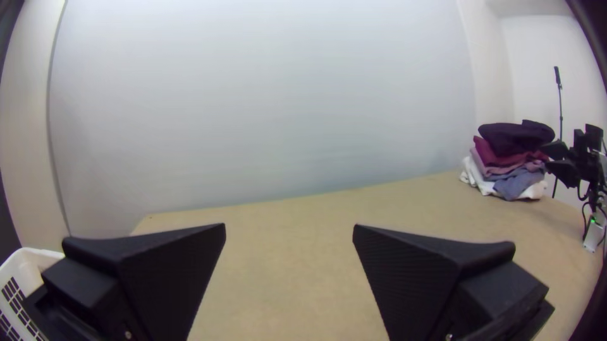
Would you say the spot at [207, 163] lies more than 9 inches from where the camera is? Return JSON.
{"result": true}
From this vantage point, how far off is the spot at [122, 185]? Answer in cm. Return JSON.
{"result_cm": 49}
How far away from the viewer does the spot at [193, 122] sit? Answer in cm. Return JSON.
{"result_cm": 51}
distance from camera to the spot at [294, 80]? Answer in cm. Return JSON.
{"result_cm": 55}
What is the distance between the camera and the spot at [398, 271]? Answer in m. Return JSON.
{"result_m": 0.07}
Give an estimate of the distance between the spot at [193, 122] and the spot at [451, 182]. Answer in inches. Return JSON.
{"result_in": 31}
